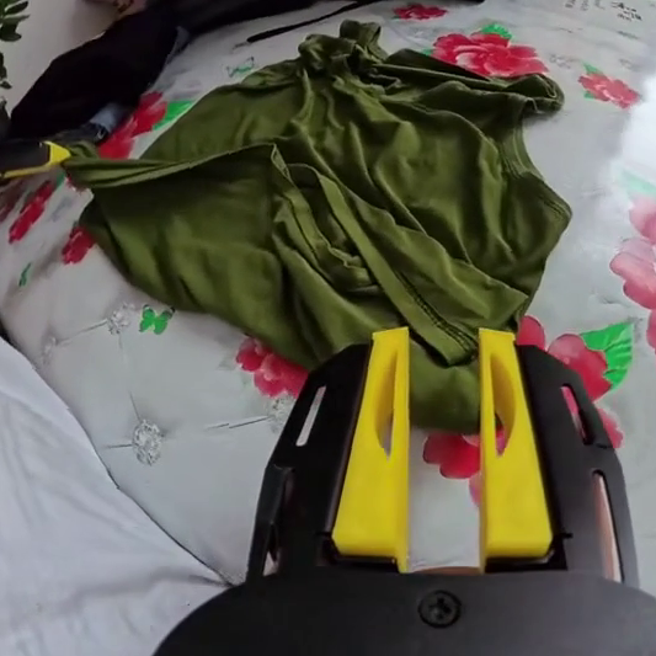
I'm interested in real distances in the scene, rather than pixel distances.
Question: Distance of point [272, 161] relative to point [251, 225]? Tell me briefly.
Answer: Close to 0.071 m.

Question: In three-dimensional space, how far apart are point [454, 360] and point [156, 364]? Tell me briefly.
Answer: About 0.253 m.

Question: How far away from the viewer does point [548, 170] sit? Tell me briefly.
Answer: I'd estimate 0.263 m.

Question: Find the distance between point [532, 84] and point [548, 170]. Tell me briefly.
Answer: 0.121 m

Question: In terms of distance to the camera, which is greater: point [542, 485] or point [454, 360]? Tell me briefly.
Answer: Point [454, 360] is farther.

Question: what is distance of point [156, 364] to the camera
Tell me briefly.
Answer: Maybe 0.300 m.

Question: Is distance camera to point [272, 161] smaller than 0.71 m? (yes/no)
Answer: Yes

